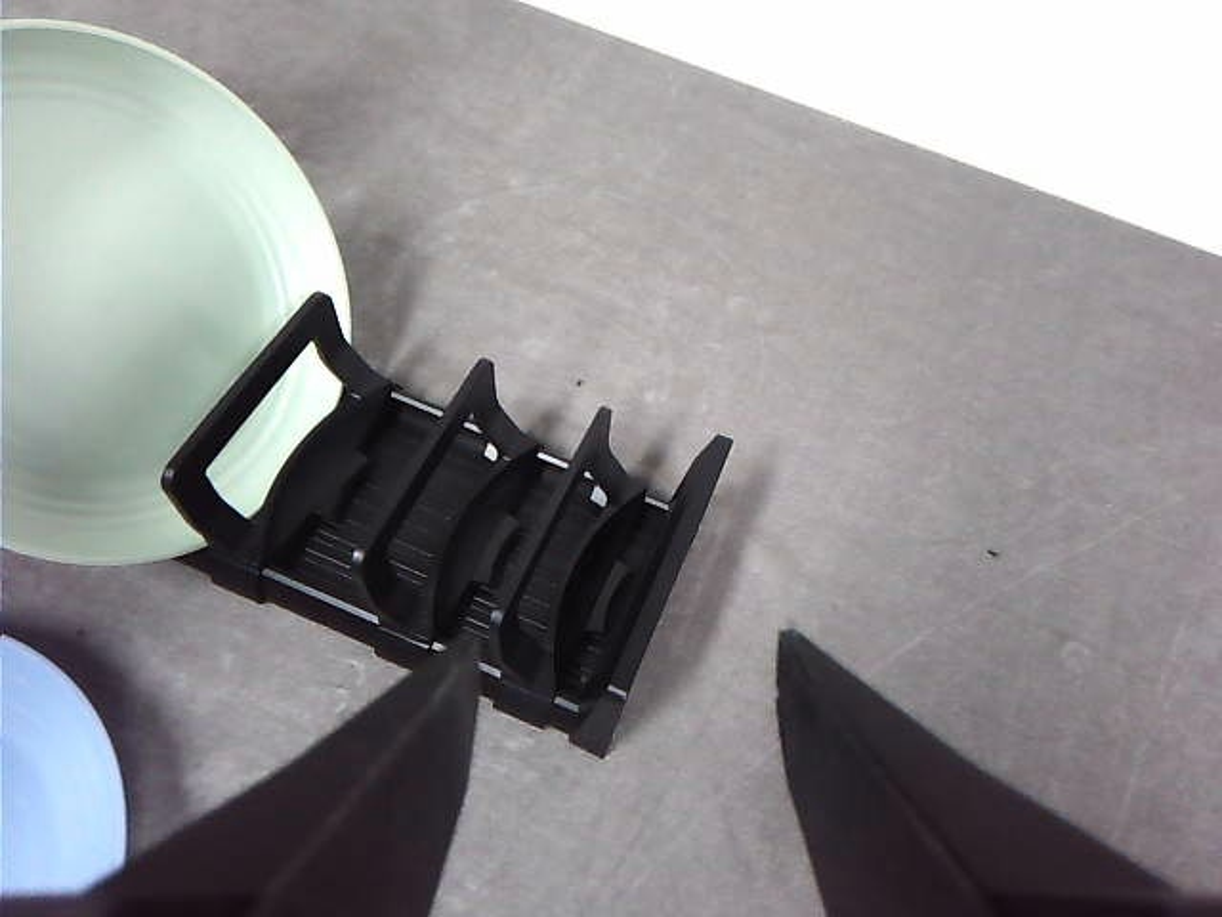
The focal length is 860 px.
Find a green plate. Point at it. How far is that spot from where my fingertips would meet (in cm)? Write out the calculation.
Where the fingertips would meet: pixel (633, 662), depth ~ 12.3 cm
Green plate: pixel (136, 287), depth ~ 35.5 cm
Forward = object depth - fingertip depth = 35.5 - 12.3 = 23.2 cm
Right of the fingertips ~ -20.2 cm
Down from the fingertips ~ -9.9 cm
Distance = sqrt(forward**2 + right**2 + down**2) = sqrt(23.2**2 + (-20.2)**2 + (-9.9)**2) = 32.3 cm
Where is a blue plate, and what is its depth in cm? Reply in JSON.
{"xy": [48, 784], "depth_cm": 31.2}
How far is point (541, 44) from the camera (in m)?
0.60
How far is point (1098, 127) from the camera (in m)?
0.54
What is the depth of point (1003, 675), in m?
0.39
